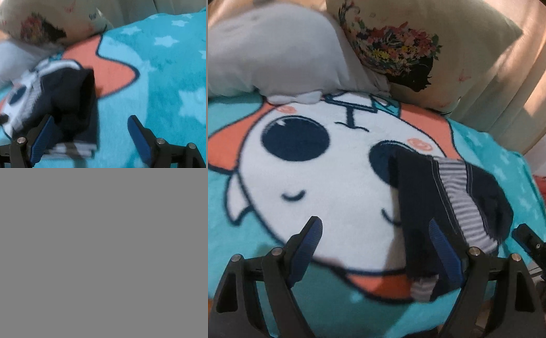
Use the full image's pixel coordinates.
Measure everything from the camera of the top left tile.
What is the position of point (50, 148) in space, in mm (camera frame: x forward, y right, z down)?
(126, -65, 83)

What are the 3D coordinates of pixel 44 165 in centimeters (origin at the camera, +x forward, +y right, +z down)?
(13.5, -8.5, 12.6)

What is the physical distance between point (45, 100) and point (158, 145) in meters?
0.130

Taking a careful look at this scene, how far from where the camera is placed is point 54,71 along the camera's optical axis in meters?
0.177

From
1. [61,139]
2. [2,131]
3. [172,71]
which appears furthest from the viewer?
[2,131]

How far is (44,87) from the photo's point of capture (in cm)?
16.5

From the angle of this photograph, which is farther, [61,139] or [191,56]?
[191,56]

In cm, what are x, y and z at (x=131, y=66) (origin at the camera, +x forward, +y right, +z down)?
(21.8, 5.4, -3.2)

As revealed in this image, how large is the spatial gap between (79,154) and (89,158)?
15 millimetres

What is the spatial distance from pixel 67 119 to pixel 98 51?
20.6cm

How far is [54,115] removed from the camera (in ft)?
0.428

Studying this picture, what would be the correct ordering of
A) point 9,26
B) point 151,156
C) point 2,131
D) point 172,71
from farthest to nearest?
point 9,26 → point 2,131 → point 172,71 → point 151,156

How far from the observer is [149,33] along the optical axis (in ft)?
0.896

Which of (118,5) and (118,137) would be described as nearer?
(118,137)

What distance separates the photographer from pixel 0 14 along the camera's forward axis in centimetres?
23.3

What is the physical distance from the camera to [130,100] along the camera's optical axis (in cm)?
16.5

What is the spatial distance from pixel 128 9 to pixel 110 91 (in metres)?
0.315

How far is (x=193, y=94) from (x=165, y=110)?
4.9 centimetres

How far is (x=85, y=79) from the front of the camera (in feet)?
0.519

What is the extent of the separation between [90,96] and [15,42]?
1.278ft

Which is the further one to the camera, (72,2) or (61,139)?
(72,2)

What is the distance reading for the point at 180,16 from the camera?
0.957 feet

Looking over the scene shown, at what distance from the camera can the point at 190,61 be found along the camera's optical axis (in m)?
0.165
